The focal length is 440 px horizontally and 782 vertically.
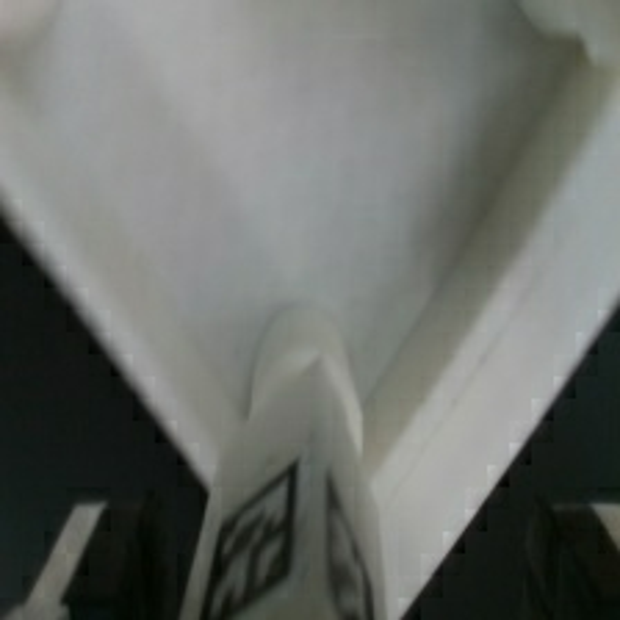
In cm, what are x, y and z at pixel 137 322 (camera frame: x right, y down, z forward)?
(-4.9, 0.3, 12.1)

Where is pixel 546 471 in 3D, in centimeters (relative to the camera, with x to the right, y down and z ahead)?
(8.7, 3.5, 16.5)

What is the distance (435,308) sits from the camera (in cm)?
14.5

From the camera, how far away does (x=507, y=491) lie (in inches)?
6.51

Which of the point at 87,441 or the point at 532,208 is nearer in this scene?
the point at 532,208

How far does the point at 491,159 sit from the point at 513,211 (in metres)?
0.01

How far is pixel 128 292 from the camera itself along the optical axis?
0.12 metres

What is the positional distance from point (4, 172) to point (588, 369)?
7.32 inches

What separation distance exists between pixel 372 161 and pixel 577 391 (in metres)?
0.09

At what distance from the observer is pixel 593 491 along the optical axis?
0.17 m

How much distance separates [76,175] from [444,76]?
114mm

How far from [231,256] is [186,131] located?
25 millimetres

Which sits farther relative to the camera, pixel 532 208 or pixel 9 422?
pixel 9 422

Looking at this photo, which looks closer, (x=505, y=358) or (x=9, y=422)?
(x=505, y=358)

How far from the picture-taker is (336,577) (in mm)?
75

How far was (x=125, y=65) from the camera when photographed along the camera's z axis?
130mm

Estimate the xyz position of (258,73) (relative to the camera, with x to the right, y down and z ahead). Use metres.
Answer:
(-0.017, -0.040, 0.134)

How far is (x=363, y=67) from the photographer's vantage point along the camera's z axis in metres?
0.14

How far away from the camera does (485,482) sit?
0.13m

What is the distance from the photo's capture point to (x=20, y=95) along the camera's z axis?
0.417 ft

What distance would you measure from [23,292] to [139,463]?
0.158 feet
